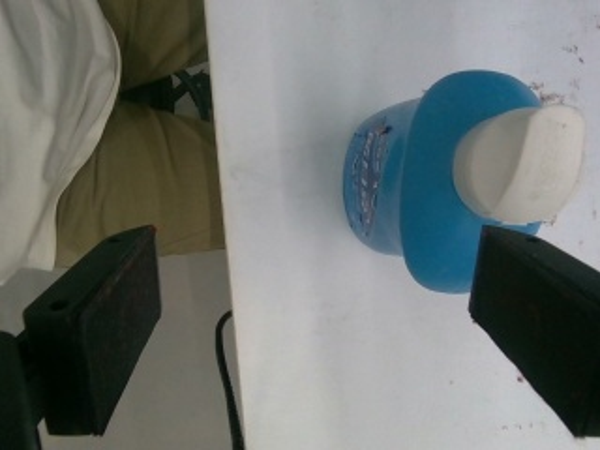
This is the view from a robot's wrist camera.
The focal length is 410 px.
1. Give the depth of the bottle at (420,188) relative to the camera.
roughly 14.4 cm
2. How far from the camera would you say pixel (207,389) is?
roughly 101.5 cm
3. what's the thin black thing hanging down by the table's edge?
a cable
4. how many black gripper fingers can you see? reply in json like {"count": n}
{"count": 2}
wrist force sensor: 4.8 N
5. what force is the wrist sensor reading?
4.8 N
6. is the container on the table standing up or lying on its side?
standing upright
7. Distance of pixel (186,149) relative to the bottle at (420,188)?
roughly 34.9 cm
